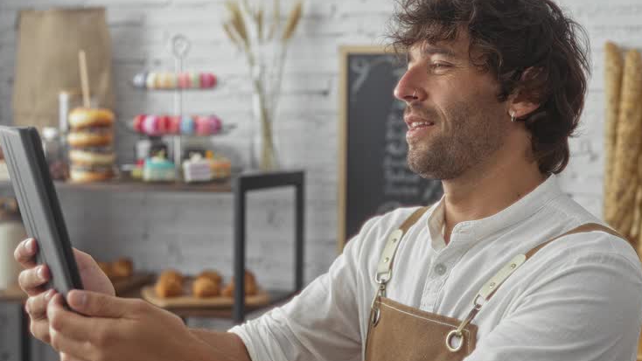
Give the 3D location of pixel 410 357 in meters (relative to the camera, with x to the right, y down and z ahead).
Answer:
(0.15, 0.29, 1.51)

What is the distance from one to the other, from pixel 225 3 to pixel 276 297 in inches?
42.1

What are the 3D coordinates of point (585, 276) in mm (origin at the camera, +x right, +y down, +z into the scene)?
(368, 134, 1271)

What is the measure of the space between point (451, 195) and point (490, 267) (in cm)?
17

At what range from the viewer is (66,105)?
327 centimetres

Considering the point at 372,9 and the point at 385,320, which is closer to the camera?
the point at 385,320

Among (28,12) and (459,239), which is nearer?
(459,239)

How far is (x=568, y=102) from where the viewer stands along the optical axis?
1639 millimetres

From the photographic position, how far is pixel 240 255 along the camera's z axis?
2812mm

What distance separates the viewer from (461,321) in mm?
1452

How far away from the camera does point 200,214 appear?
343 cm

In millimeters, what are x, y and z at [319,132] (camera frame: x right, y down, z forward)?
(-4, -167, 3233)

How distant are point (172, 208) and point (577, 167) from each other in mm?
1479

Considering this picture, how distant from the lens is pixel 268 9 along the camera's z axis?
10.7 feet

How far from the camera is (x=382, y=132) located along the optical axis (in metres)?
3.13

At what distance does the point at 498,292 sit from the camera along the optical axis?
4.58 feet

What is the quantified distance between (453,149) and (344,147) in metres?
1.64

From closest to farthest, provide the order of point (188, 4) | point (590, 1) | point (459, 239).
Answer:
point (459, 239)
point (590, 1)
point (188, 4)

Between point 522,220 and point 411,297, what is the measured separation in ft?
0.78

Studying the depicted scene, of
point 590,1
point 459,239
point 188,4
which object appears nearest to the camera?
point 459,239

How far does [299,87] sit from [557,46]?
1.69 m

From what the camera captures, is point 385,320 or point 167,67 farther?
point 167,67

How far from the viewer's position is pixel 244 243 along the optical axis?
9.22 feet
